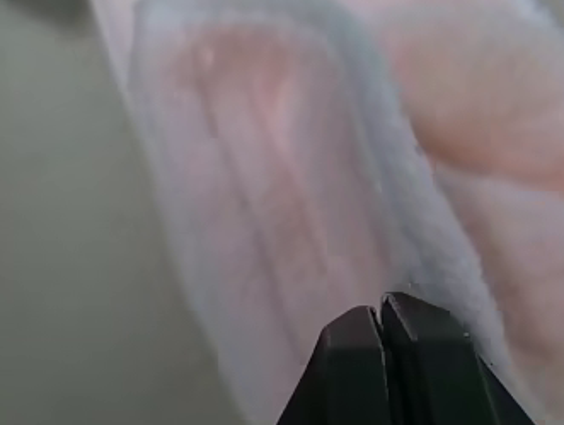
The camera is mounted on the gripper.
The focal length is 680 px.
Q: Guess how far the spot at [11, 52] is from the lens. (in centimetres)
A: About 19.9 cm from the camera.
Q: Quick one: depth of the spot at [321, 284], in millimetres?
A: Somewhere near 110 mm.
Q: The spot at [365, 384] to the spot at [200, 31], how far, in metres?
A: That's roughly 0.091 m.
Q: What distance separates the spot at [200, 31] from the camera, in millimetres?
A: Close to 137 mm.
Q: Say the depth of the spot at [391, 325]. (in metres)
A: It's 0.082 m away.
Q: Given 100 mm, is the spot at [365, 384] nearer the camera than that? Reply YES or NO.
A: YES
